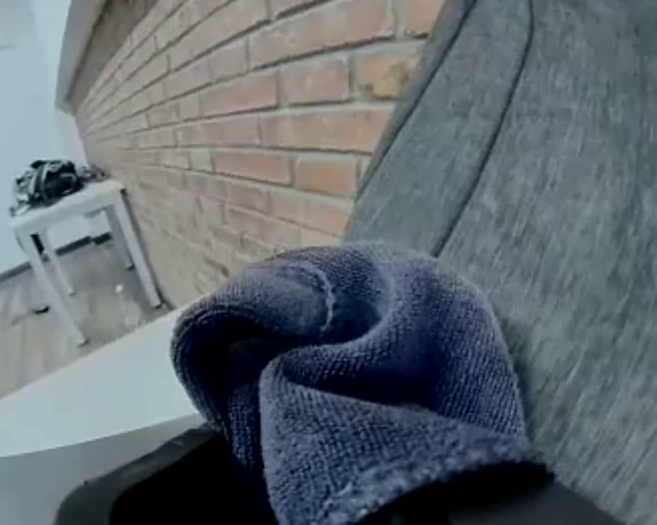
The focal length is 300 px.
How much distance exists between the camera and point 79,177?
4.468 feet

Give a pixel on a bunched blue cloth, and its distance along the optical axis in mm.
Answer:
[375, 367], 85 mm

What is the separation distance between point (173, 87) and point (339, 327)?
726mm

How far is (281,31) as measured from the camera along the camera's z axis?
0.337 m

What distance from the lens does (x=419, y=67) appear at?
150mm

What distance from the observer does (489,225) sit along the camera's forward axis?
0.286ft

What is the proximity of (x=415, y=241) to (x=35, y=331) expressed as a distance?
239.2cm

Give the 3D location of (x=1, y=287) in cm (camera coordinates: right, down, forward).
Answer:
(-313.9, 24.7, 188.5)

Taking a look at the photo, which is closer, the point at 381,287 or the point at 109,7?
the point at 381,287

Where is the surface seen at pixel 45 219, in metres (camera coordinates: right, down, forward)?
(-1.335, -0.218, 1.048)

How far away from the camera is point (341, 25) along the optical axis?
287 millimetres

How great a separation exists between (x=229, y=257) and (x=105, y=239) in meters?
2.782

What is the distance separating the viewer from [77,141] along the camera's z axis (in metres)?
2.156

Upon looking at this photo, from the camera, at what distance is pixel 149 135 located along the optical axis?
0.782m

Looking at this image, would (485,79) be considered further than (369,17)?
No

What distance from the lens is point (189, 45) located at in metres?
0.471

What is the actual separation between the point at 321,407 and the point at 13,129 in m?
3.505

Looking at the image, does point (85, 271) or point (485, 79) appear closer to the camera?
point (485, 79)
